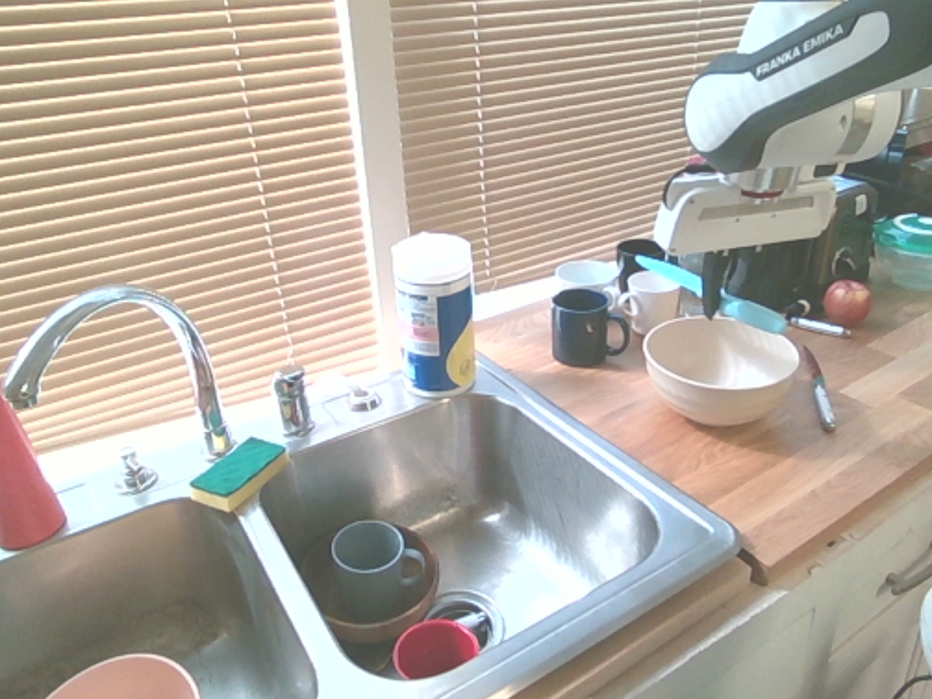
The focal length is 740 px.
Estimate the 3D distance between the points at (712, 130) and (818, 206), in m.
0.261
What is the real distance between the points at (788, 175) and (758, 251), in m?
0.110
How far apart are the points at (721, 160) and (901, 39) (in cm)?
18.0
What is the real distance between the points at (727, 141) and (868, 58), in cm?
13.8
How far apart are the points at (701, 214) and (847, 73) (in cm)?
28.3
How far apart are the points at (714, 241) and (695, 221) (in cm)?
3.8
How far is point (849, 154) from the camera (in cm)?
63.5
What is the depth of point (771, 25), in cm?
67.1
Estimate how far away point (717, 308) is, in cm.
85.0
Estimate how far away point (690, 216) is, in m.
0.763
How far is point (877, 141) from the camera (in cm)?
62.7
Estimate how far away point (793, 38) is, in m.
0.535
